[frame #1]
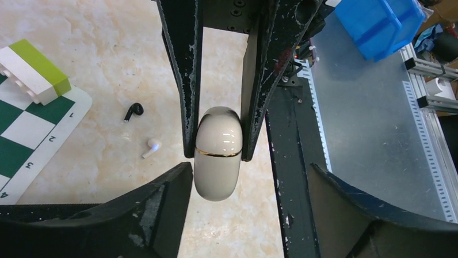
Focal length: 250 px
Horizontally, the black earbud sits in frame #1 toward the left.
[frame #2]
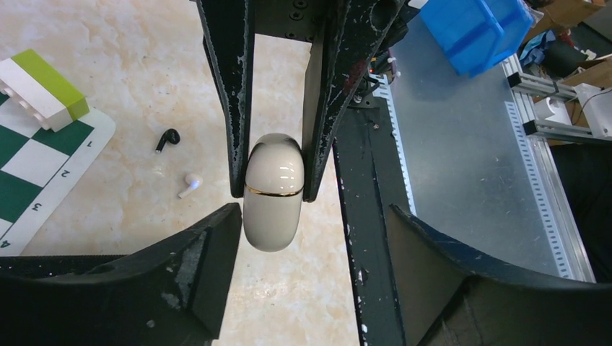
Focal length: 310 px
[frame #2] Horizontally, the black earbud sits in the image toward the left.
